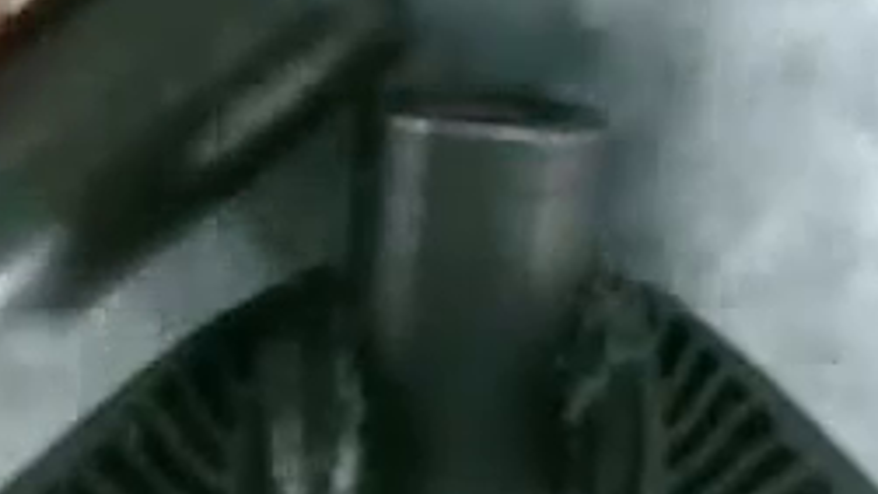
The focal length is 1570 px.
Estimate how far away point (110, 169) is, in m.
0.118
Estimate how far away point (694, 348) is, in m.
0.111
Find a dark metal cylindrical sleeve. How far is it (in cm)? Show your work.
Pixel: (484, 204)
Opposite edges: (354, 338), (559, 366)
Apparent size = √((559 − 354)² + (366 − 338)²) = 207 px
Real size ≈ 1.5 cm
Depth = focal length × real size ÷ apparent size = 1570 × 1.5 ÷ 207 = 11.4 cm
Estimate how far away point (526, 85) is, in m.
0.126
